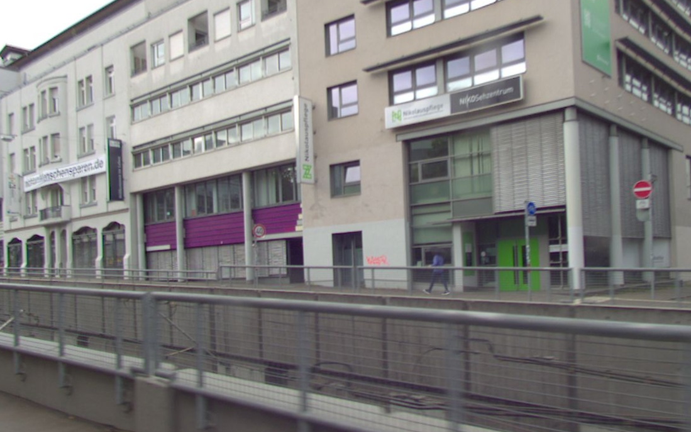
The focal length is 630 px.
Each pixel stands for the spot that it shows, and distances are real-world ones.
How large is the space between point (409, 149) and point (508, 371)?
58.2 feet

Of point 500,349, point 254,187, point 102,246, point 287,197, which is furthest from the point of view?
point 102,246

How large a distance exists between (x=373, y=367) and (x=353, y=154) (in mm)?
17168

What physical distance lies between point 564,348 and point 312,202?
21.0 metres

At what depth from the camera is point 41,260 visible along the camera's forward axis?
5018cm

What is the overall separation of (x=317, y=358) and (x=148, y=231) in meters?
29.8

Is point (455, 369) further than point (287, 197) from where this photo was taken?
No

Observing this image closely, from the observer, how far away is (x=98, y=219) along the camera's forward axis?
4391cm

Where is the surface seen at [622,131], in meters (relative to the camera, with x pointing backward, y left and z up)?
(-27.32, -11.86, 3.50)

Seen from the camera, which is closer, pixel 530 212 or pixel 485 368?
pixel 485 368

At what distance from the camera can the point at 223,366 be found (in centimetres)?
1643

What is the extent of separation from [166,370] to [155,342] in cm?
94

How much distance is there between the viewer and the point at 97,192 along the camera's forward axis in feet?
145

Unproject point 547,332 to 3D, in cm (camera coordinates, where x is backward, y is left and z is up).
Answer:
(-1078, -349, -197)

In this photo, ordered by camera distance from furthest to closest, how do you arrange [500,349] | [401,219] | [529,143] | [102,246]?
[102,246] → [401,219] → [529,143] → [500,349]

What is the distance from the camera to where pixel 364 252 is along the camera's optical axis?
94.1ft

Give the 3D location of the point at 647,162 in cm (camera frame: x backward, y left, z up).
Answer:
(-2898, -1379, 235)

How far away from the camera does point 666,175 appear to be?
3224 centimetres

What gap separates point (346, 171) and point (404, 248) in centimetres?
502

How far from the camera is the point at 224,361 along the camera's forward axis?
16.7 m

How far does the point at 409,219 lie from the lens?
91.0ft

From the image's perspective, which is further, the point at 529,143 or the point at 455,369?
the point at 529,143

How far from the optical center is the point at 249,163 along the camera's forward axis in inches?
1328
